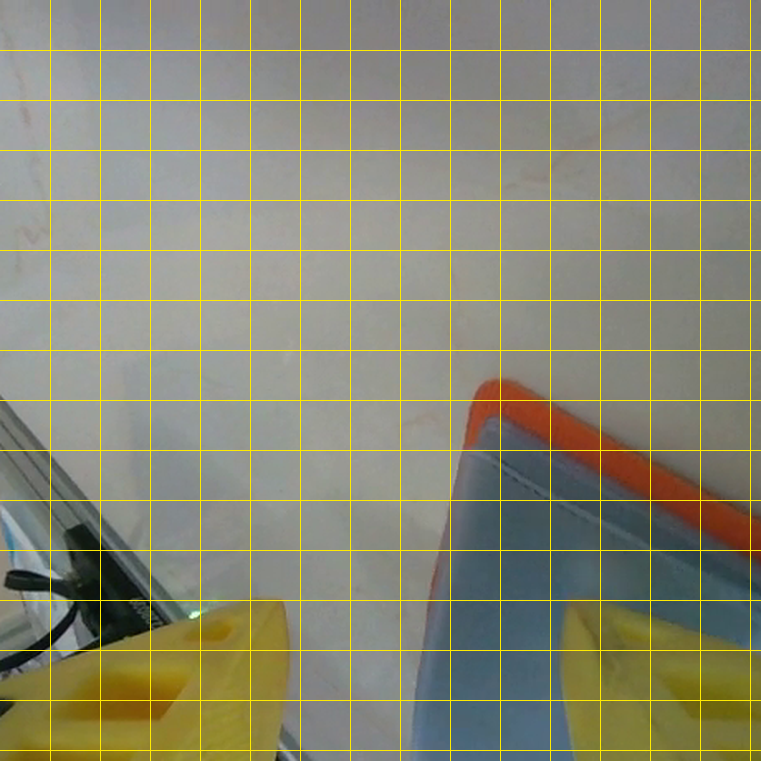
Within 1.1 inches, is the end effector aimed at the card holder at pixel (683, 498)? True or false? False
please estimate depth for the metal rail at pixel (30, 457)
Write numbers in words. Sixteen inches
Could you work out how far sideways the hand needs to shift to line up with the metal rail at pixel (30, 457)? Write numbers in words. Left: ten inches
